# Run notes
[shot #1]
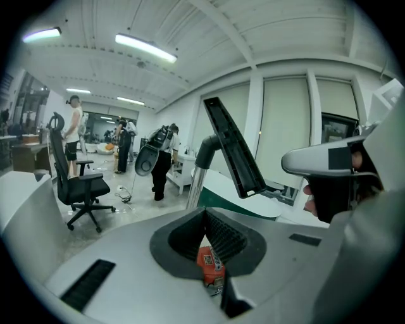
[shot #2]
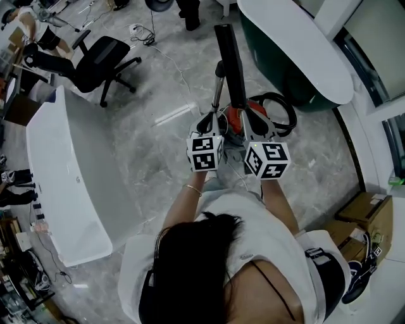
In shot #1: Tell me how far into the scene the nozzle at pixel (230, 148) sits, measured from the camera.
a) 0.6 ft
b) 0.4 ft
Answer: a) 0.6 ft
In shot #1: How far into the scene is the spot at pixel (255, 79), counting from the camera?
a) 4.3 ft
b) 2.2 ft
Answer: a) 4.3 ft
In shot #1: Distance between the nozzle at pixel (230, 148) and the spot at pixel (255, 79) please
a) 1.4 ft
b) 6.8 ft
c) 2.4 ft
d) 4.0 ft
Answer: b) 6.8 ft
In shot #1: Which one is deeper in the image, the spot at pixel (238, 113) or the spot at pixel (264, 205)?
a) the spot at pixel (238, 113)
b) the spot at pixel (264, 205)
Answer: a) the spot at pixel (238, 113)
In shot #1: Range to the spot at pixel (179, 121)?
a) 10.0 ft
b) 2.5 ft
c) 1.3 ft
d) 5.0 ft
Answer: a) 10.0 ft
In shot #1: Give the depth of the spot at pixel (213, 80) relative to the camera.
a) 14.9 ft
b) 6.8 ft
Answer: b) 6.8 ft
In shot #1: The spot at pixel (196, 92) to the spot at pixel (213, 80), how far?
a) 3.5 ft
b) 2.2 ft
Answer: b) 2.2 ft
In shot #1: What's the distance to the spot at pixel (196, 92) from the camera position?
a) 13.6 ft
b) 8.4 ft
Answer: b) 8.4 ft
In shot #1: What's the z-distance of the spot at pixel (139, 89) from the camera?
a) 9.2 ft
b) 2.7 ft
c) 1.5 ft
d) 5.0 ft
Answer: a) 9.2 ft
